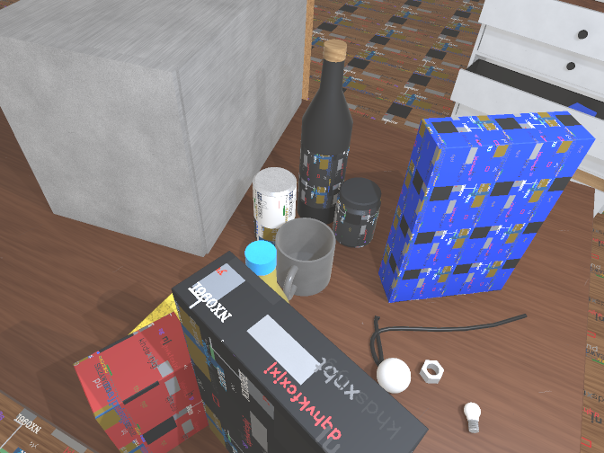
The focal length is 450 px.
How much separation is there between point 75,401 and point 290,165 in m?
0.54

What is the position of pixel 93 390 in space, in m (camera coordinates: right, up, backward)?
(-0.185, -0.146, -0.399)

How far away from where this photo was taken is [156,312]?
0.60 m

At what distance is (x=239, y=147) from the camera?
73.4cm

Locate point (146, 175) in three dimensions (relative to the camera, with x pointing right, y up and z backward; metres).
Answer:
(-0.214, 0.070, -0.620)

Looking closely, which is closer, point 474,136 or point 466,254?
point 474,136

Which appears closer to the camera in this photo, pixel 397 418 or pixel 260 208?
pixel 397 418

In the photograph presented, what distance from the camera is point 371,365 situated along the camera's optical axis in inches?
23.66

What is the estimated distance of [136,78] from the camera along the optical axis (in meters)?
0.51

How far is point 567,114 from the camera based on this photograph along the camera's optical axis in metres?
0.52

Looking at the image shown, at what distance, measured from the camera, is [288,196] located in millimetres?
658

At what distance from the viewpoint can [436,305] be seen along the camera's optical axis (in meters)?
0.67

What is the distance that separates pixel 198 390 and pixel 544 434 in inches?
16.56

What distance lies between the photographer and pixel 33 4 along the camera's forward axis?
0.60m

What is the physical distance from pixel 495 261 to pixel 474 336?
0.366 ft

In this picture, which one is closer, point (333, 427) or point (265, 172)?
point (333, 427)

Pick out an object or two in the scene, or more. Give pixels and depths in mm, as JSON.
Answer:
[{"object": "bulb", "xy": [472, 416], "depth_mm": 544}, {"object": "mug", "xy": [304, 247], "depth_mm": 719}, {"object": "bottle", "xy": [324, 139], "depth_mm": 647}, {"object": "can", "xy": [272, 201], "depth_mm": 654}]

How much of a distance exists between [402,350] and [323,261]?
0.16m
